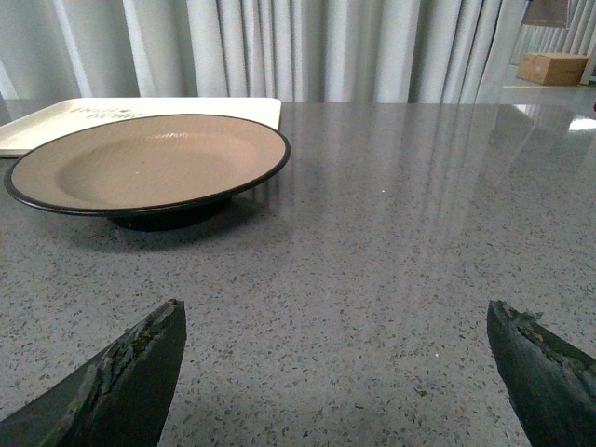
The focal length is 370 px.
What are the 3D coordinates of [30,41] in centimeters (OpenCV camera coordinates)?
(-50.4, -35.1, 69.1)

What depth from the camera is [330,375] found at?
0.592ft

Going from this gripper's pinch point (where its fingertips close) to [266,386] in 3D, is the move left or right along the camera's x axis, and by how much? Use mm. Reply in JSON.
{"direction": "left", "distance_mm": 23}

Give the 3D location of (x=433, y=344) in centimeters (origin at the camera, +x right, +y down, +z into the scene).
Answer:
(7.3, 6.2, 19.8)

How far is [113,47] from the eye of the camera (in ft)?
2.262

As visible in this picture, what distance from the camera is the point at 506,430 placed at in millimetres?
158

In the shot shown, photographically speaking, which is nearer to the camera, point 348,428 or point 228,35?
point 348,428

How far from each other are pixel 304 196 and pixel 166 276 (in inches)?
6.02

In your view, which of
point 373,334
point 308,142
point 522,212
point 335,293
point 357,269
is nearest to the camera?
point 373,334

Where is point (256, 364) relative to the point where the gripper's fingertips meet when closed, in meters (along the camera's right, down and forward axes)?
(-0.029, 0.046, 0.085)

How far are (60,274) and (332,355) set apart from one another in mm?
190

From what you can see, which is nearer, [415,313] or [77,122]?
[415,313]

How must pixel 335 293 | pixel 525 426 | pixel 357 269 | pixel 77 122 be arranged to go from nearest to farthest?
pixel 525 426, pixel 335 293, pixel 357 269, pixel 77 122

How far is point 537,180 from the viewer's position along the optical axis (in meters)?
0.392

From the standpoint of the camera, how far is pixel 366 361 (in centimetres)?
18.8

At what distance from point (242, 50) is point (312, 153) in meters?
0.333

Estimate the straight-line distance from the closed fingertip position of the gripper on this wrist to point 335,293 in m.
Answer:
0.134

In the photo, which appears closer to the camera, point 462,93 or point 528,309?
point 528,309

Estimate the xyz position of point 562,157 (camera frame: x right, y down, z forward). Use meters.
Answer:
(0.328, -0.087, 0.456)

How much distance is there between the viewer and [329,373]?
0.594 feet

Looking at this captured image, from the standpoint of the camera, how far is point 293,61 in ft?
2.166

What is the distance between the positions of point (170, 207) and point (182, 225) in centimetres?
7.0

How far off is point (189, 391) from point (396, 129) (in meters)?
0.483

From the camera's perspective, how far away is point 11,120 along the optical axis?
595 millimetres

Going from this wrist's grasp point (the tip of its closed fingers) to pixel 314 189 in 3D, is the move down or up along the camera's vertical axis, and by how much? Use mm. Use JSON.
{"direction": "up", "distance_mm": 60}

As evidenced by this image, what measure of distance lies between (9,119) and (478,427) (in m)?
0.745

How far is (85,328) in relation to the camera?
0.673 ft
